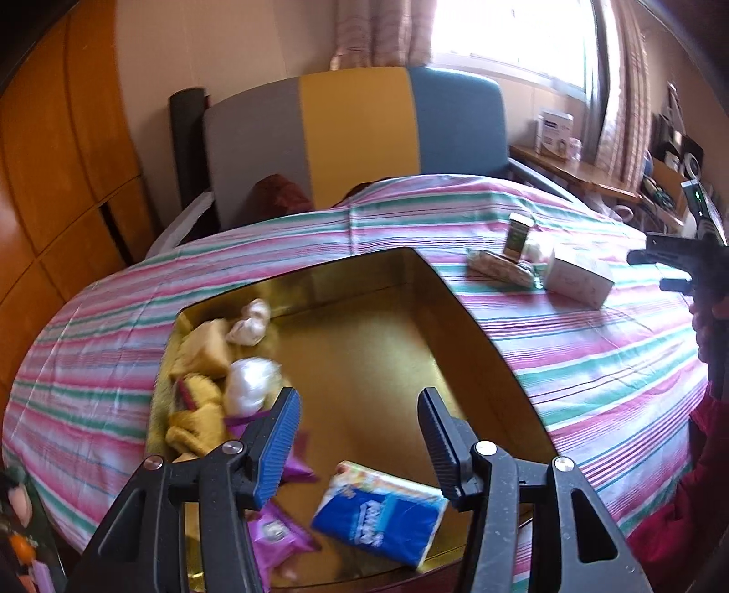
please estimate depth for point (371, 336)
0.278 m

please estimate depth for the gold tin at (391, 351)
0.262 m

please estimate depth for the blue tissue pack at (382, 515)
0.131 m

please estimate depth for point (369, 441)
0.203 m

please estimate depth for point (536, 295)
0.305 m

